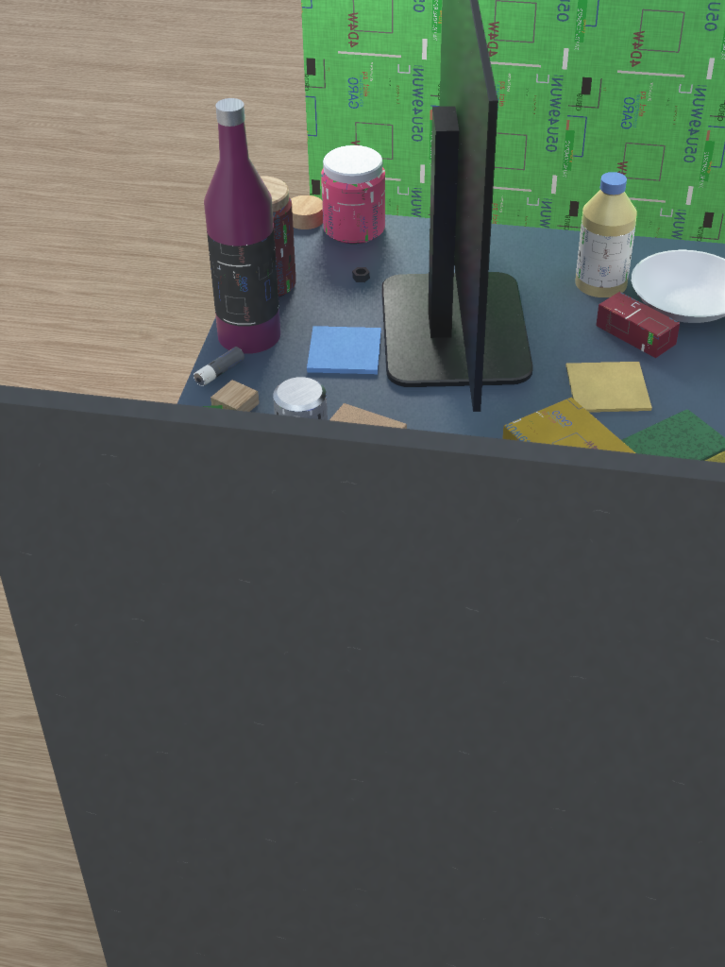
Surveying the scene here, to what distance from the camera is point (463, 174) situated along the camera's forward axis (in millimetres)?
1440

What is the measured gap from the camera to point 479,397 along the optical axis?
1.394m

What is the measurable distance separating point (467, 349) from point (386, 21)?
78.2cm

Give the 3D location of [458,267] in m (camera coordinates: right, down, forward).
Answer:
(0.107, -0.240, 1.544)

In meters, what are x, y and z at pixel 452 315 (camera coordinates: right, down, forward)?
(0.109, -0.203, 1.683)

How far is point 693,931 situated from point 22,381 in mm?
1704

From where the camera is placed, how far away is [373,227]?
5.929 feet

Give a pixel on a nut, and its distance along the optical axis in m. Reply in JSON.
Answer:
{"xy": [361, 274], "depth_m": 1.766}

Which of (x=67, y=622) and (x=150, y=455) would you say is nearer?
(x=150, y=455)

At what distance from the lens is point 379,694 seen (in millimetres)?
1174

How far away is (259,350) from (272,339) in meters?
0.021

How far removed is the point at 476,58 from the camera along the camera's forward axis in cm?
127.7

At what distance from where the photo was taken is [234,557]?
109.2cm

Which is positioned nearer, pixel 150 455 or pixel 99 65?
pixel 150 455

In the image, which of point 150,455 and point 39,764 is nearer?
point 150,455

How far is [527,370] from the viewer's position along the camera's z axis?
1601mm

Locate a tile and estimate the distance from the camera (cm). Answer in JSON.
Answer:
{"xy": [345, 349], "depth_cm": 164.1}

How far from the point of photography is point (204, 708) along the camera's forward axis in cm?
123.2

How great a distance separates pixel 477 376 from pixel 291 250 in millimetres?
423
